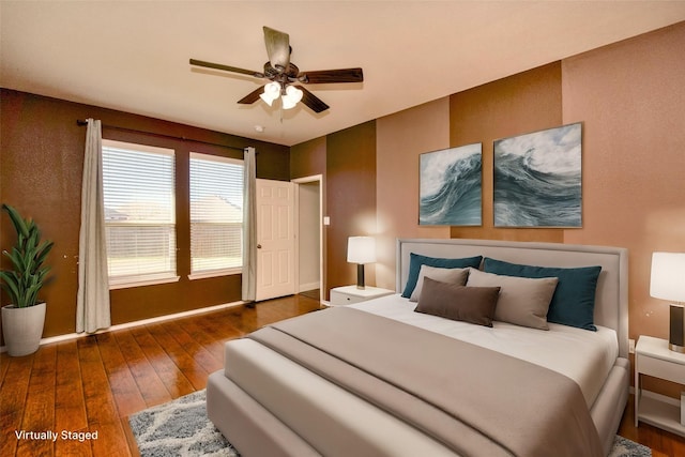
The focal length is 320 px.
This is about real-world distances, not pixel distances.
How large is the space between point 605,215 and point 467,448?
232cm

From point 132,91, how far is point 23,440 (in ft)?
10.1

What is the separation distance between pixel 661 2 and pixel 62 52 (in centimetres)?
432

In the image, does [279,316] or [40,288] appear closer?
[40,288]

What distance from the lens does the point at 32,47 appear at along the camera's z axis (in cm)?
248

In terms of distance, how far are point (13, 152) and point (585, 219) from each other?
5.43 meters

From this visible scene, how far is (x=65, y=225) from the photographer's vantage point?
352 cm

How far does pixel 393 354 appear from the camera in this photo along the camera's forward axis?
1.69 metres

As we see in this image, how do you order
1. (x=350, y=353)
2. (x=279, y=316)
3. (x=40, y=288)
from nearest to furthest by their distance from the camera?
(x=350, y=353)
(x=40, y=288)
(x=279, y=316)

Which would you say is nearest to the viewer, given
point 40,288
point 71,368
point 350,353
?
point 350,353

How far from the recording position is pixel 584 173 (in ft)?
8.37

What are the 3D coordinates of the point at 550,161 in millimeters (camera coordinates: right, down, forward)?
(1786, -578, 2707)

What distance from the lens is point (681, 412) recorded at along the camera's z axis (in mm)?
1950

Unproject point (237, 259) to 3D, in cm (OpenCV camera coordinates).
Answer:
(-166, 49, 496)

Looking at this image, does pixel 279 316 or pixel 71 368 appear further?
pixel 279 316

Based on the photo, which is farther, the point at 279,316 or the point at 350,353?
the point at 279,316

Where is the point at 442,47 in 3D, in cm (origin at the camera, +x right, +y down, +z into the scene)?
(78, -142, 247)

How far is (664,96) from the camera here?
2.22 meters

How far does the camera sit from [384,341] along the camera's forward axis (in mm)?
1862

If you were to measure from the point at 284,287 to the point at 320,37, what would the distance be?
4038 millimetres

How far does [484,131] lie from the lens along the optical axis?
314 centimetres

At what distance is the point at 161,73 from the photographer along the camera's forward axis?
293 cm

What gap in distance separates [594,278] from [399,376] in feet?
5.99
